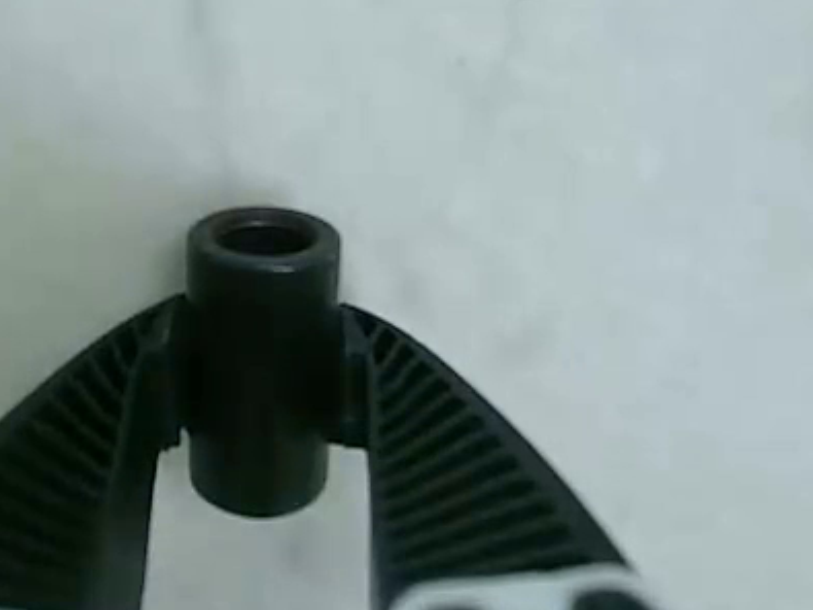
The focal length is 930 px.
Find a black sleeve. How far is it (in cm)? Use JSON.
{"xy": [260, 312], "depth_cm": 12.0}
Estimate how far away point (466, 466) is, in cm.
9.8
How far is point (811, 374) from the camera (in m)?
0.165
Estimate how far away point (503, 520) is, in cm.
9.2
